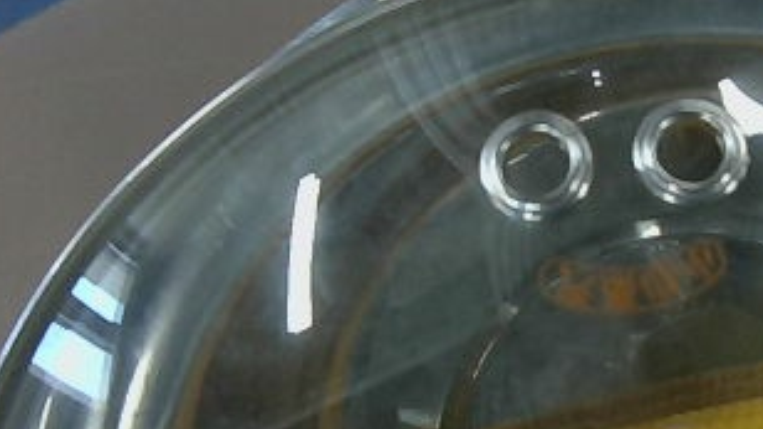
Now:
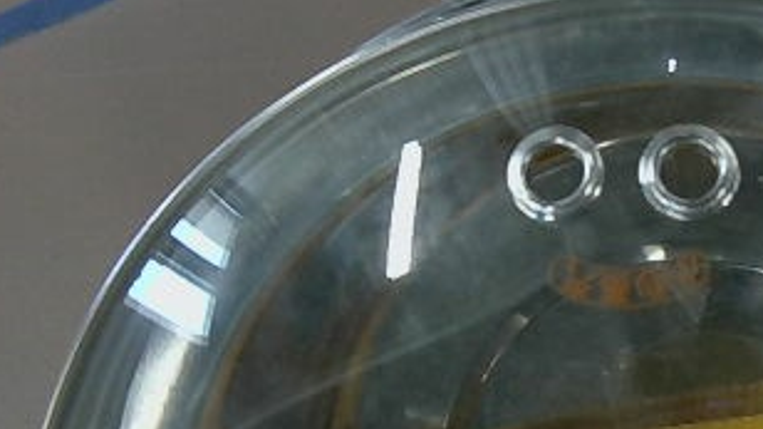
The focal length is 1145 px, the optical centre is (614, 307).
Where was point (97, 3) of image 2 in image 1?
[42, 7]
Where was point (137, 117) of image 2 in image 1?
[94, 125]
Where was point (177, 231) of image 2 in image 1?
moved
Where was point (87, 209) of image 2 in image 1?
[50, 225]
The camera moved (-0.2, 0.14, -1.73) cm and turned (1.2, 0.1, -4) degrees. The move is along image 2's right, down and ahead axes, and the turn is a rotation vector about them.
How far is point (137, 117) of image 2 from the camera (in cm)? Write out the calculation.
In image 1: (94, 125)
Lens distortion: small
With the camera's turn undone = (94, 125) rotated by (-1.2, -0.1, 4) degrees = (106, 114)
Parallax in x = 106 - 137 = -31 px
Pixels from centre = 106 - 614 = -508 px
Depth = (focal length × move right - pixels from centre × move ahead) / parallax = (1145 × (-0.2) - (-508) × (-1.73)) / (-31) = (-229 - 878.84) / (-31) = -1107.84 / (-31) = 35.7 cm
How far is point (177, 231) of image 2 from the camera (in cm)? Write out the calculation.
In image 1: it moved, so can't triangulate
Estimated depth ≈ 21.0 cm
